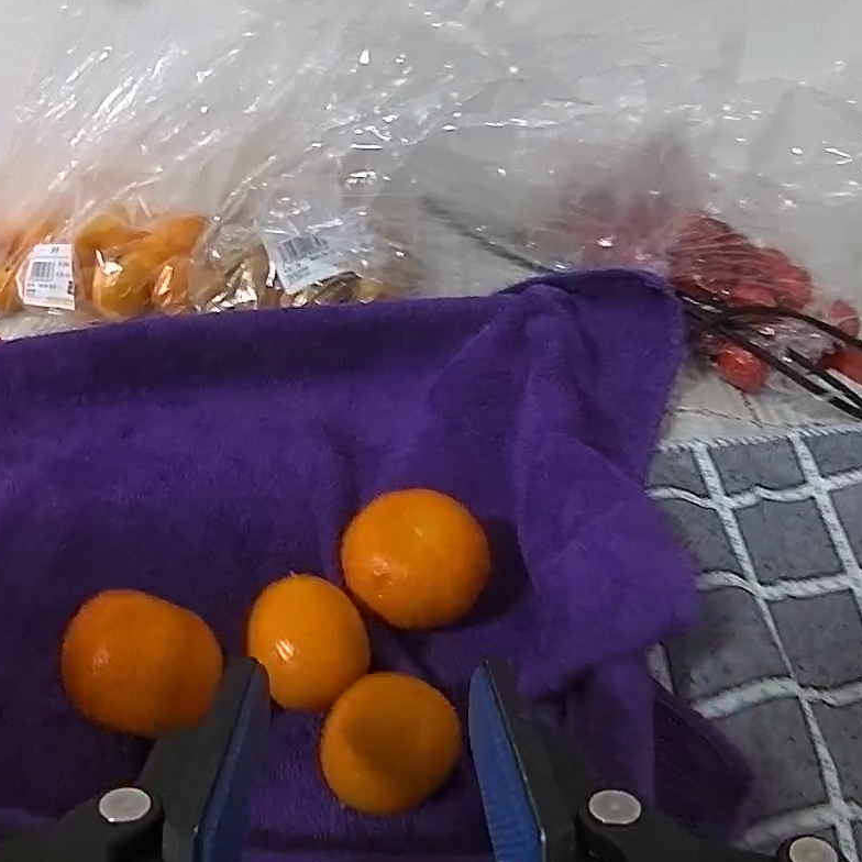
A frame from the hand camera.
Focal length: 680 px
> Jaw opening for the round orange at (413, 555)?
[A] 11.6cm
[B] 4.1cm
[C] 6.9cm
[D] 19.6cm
[B] 4.1cm
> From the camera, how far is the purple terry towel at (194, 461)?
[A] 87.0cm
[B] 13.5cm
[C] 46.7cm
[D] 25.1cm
[D] 25.1cm
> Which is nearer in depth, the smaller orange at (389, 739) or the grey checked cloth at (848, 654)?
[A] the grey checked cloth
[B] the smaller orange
[B] the smaller orange
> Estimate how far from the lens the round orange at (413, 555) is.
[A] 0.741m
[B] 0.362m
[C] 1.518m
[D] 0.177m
[D] 0.177m
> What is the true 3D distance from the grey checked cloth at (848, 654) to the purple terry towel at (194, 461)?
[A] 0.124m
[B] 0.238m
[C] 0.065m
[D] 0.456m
[B] 0.238m
